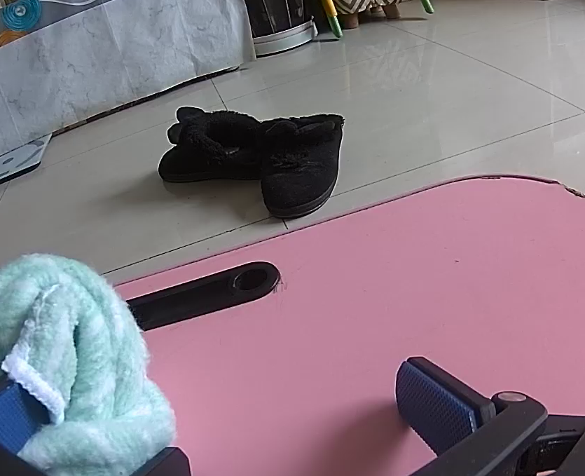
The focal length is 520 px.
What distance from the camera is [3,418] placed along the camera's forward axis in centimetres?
8.7

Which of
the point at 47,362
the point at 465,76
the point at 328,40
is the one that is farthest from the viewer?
the point at 328,40

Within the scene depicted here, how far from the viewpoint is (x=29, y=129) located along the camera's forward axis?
1362 mm

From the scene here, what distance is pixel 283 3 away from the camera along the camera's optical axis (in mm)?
1451

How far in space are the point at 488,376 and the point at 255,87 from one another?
1222mm

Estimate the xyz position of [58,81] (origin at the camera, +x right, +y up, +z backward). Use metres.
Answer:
(-0.653, 0.448, -1.330)

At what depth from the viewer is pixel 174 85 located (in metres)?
1.431

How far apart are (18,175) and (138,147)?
1.177ft

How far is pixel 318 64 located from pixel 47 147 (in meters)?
0.774

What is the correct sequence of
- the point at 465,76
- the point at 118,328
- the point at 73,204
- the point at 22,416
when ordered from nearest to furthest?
the point at 22,416, the point at 118,328, the point at 73,204, the point at 465,76

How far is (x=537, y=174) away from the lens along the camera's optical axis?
713 millimetres

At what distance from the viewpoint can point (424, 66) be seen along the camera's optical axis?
1164mm

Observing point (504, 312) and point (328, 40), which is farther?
point (328, 40)

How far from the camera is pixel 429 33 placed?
137.5cm

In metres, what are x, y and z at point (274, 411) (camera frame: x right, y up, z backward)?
(-0.005, -0.057, -0.165)

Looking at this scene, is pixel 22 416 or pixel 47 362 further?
pixel 47 362

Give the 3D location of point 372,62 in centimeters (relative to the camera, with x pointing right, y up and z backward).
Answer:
(20.8, 43.8, -125.9)

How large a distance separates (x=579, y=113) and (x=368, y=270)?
32.48 inches

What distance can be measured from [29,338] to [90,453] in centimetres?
3.7

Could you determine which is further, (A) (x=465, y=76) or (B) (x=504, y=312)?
(A) (x=465, y=76)

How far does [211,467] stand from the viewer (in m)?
0.151

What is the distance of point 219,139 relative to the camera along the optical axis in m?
0.884

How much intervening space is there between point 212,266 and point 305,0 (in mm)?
1479
